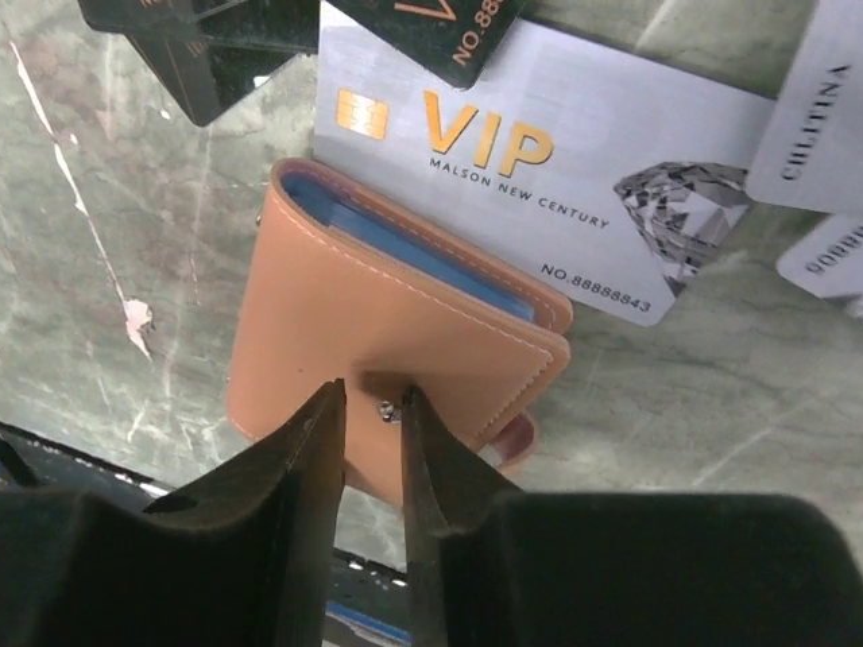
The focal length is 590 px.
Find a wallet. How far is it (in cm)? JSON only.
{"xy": [384, 306], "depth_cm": 13.0}
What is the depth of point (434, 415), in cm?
11.7
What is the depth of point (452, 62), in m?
0.10
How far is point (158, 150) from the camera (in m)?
0.15
